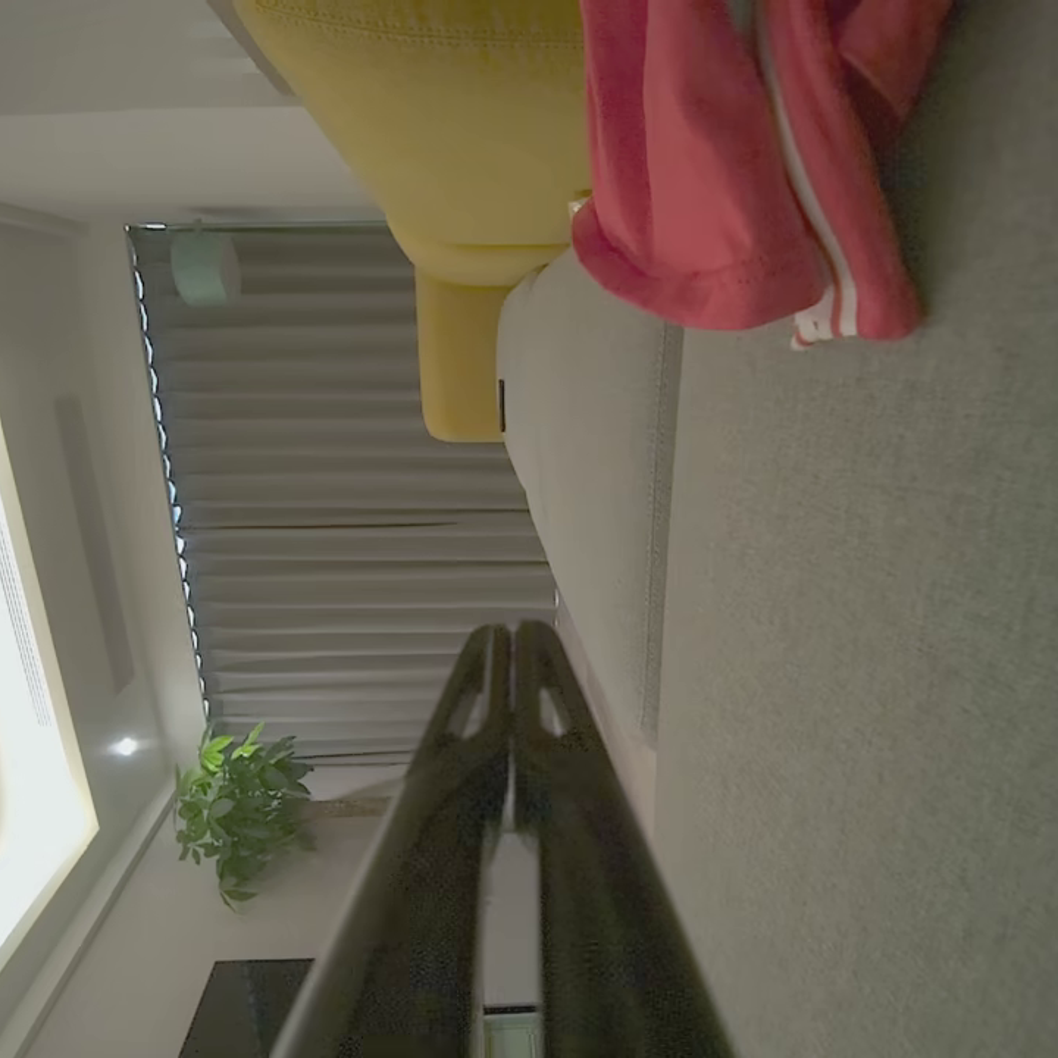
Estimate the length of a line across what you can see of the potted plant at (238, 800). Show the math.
Actual size ≈ 64.8 cm
Opposite edges: (200, 753), (281, 853)
Size in pixels = √((281 − 200)² + (853 − 753)²) = 129 px
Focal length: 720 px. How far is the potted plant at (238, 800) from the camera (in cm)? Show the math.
Distance from the camera = focal length × actual size / size in pixels = 720 × 64.8 / 129 = 361.7 cm
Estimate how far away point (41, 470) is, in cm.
313.5
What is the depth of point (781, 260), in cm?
18.2
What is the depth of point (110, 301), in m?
3.387
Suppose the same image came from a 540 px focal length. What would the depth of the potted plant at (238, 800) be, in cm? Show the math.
Distance from the camera = focal length × actual size / size in pixels = 540 × 64.8 / 129 = 271.3 cm
